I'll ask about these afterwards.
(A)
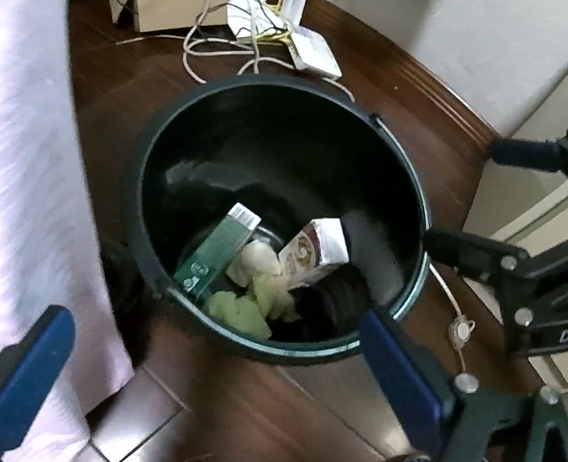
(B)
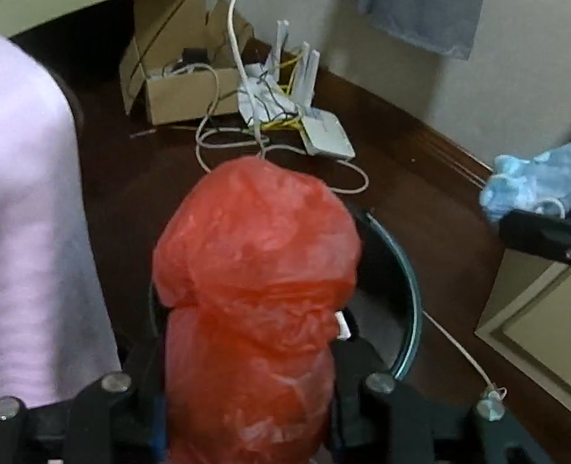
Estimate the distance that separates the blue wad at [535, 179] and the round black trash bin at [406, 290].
Going straight from the blue wad at [535, 179] to the round black trash bin at [406, 290] covers 19.3cm.
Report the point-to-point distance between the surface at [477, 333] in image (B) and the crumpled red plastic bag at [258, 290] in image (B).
As the crow flies, the surface at [477, 333] in image (B) to the crumpled red plastic bag at [258, 290] in image (B) is 62.9cm.
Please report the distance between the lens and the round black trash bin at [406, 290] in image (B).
The depth at the round black trash bin at [406, 290] in image (B) is 32.9cm.
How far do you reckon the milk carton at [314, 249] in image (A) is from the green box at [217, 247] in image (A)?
The real-world distance between the milk carton at [314, 249] in image (A) and the green box at [217, 247] in image (A) is approximately 11.8cm.
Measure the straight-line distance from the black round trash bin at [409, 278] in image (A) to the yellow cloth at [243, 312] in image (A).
The black round trash bin at [409, 278] in image (A) and the yellow cloth at [243, 312] in image (A) are 21.1cm apart.
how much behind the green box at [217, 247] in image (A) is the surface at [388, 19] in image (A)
The depth offset of the surface at [388, 19] in image (A) relative to the green box at [217, 247] in image (A) is 27.2cm.
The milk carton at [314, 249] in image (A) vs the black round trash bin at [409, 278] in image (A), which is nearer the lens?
Of the milk carton at [314, 249] in image (A) and the black round trash bin at [409, 278] in image (A), nearest the camera position is the black round trash bin.
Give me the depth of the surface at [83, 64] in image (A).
The camera is separated from the surface at [83, 64] in image (A) by 53.9cm.
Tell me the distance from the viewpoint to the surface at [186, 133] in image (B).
The distance from the camera to the surface at [186, 133] in image (B) is 77.4cm.
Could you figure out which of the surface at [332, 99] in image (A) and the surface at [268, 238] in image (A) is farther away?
Between the surface at [332, 99] in image (A) and the surface at [268, 238] in image (A), the one lying at greater depth is the surface at [268, 238] in image (A).
